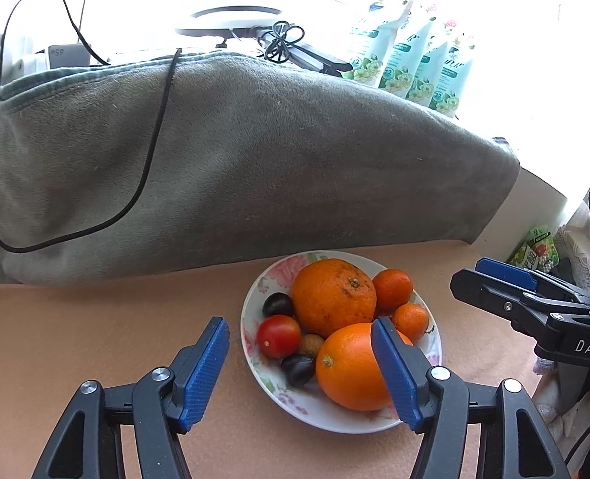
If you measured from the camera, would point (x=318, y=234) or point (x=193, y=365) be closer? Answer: point (x=193, y=365)
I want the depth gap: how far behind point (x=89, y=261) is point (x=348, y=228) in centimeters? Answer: about 10cm
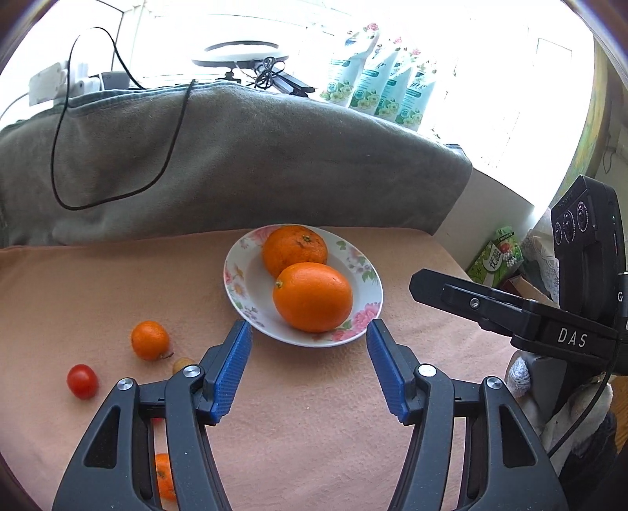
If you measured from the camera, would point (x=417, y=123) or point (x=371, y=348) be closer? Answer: point (x=371, y=348)
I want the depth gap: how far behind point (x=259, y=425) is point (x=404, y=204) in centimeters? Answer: about 23cm
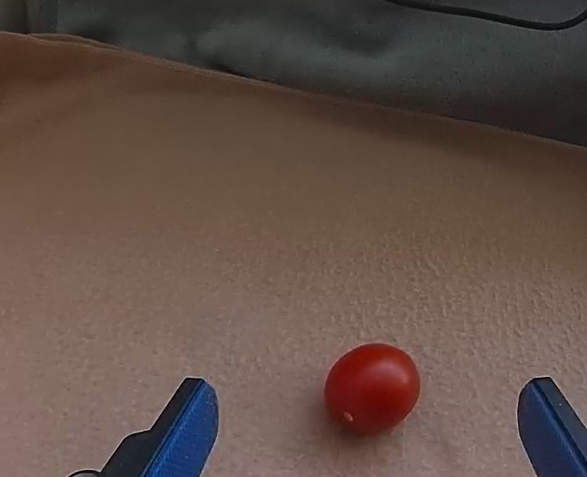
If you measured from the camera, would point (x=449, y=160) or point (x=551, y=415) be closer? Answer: point (x=551, y=415)
